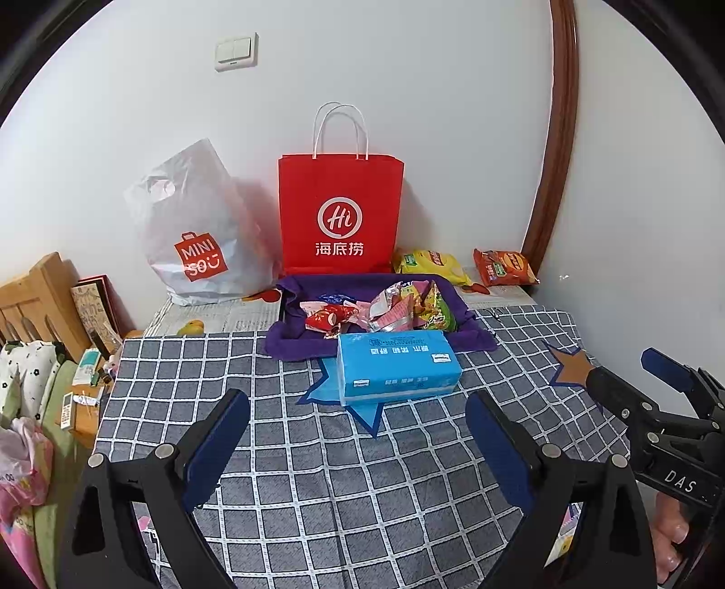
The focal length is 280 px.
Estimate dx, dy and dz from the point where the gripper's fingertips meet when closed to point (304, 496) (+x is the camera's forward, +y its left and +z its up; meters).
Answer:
(0.110, 0.054, -0.153)

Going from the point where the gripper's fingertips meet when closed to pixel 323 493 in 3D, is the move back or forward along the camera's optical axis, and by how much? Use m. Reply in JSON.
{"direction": "forward", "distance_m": 0.115}

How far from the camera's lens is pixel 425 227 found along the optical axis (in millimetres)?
654

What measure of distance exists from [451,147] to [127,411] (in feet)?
2.617

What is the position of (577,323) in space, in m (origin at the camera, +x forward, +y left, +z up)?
(0.569, -0.583, -0.023)

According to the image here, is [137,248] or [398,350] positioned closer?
[398,350]

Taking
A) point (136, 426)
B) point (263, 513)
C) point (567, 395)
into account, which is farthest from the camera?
point (567, 395)

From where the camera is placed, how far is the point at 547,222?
630 mm

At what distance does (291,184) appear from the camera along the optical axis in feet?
1.475

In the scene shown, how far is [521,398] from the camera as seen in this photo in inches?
14.24

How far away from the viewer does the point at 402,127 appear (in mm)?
493

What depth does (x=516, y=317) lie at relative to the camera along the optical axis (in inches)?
20.94

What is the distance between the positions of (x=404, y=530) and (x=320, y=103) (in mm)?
691

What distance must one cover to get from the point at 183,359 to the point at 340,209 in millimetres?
380

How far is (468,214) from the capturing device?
0.644 meters

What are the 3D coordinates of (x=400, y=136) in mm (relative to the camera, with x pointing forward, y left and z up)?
(507, -94, 382)

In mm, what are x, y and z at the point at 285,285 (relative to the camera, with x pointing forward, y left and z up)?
(518, 136, 56)

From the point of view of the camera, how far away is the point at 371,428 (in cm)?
32.5

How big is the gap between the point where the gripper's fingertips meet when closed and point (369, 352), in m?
0.221

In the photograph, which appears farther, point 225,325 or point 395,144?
point 395,144

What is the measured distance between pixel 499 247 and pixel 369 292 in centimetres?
44.2

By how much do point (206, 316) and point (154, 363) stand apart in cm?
14.7

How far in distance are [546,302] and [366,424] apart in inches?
26.78

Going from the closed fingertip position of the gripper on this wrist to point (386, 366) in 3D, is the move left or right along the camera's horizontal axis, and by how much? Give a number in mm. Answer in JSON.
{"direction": "right", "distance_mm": 36}

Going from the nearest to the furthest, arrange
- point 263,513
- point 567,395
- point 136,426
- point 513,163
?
1. point 263,513
2. point 136,426
3. point 567,395
4. point 513,163

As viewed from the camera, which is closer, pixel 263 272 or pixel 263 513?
pixel 263 513

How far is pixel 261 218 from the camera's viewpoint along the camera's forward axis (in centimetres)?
57.2
